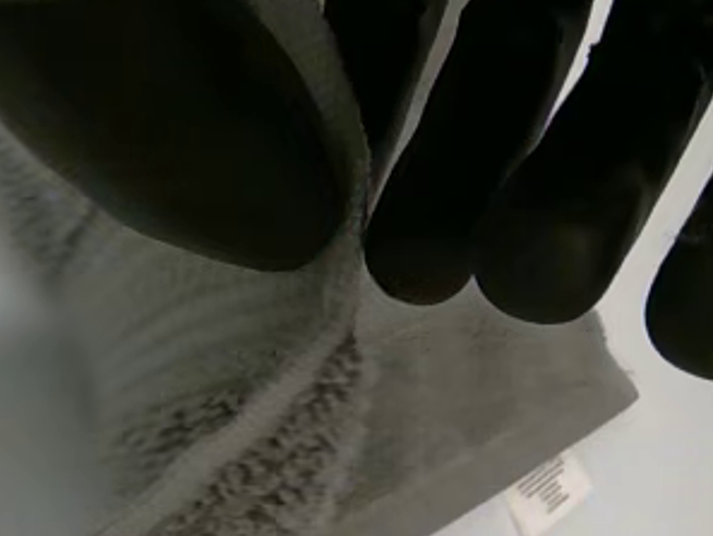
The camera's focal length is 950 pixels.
Depth comparison of the surface at (632, 522) and the surface at (469, 527): the farther is the surface at (632, 522).
Along the camera's viewing axis, the surface at (543, 433) is 15.6 inches out.
distance from the small white label located at (543, 496) to the surface at (30, 234) is roughly 9.1 inches
distance from the surface at (469, 527) to the surface at (632, 522) is roughly 4.1 inches
